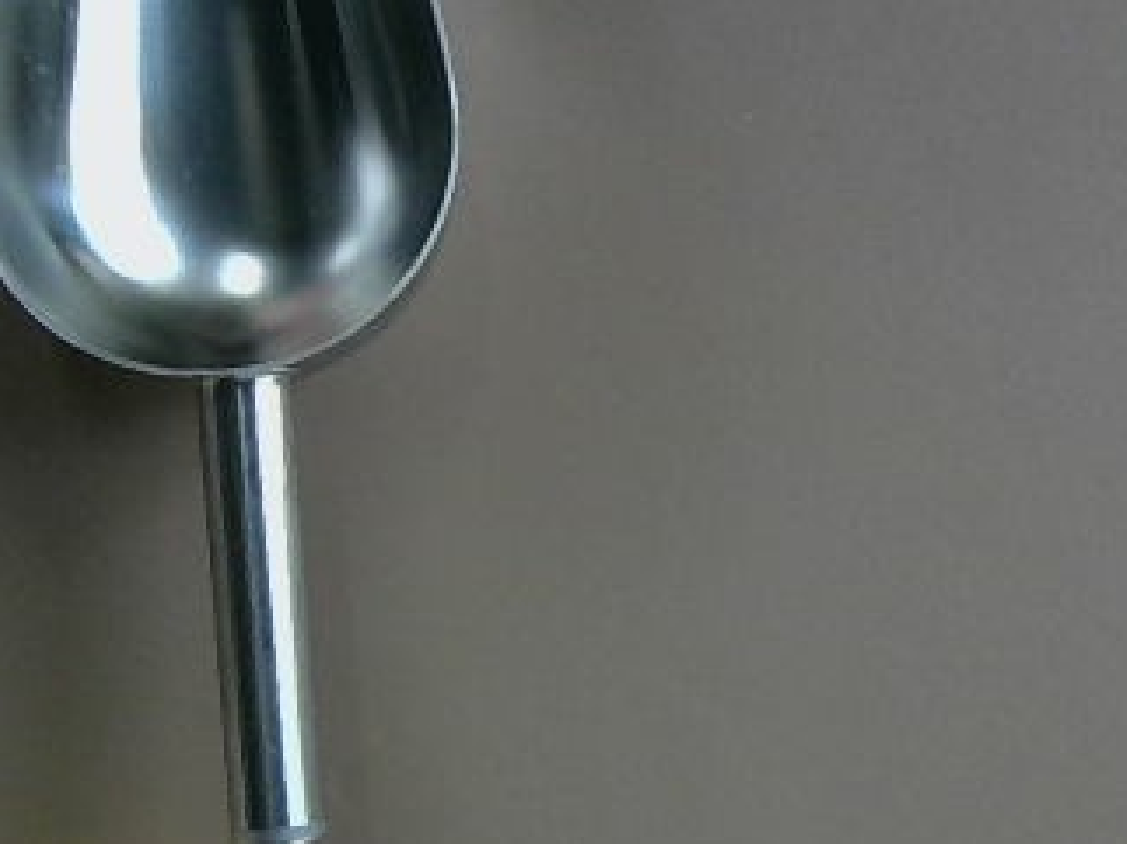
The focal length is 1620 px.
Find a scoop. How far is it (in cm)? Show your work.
Location: (208, 82)
Endpoints: (5, 281), (411, 281)
Span in pixels = 411 - 5 = 406 px
Real span ≈ 7.8 cm
Distance from the camera = focal length * real span / span in pixels = 1620 * 7.8 / 406 = 31.1 cm
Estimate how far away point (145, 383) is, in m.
0.37
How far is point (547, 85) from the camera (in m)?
0.36
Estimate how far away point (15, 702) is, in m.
0.37
